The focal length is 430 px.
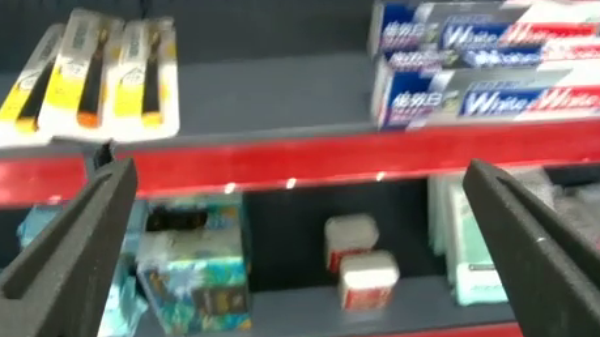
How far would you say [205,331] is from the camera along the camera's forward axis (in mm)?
633

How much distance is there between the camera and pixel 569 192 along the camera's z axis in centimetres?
84.3

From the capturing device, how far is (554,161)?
0.405m

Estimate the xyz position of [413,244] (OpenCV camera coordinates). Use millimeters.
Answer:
(214, 144, 805)

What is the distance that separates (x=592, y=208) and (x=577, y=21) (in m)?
0.483

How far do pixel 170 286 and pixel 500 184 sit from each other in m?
0.501

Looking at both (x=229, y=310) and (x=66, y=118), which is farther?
(x=229, y=310)

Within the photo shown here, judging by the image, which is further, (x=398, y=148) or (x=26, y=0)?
(x=26, y=0)

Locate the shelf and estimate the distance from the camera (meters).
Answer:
[247,158], 0.363 meters

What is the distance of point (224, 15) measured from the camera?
0.551 metres

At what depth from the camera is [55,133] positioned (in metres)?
0.352

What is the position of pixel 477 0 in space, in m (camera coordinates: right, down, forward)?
(0.179, -0.169, 0.447)

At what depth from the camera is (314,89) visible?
425mm

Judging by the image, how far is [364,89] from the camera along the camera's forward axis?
0.427 metres

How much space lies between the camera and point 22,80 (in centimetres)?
41.8

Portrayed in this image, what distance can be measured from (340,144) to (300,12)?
264 millimetres

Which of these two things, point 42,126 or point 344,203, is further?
point 344,203

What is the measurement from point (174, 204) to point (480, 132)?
0.397 meters
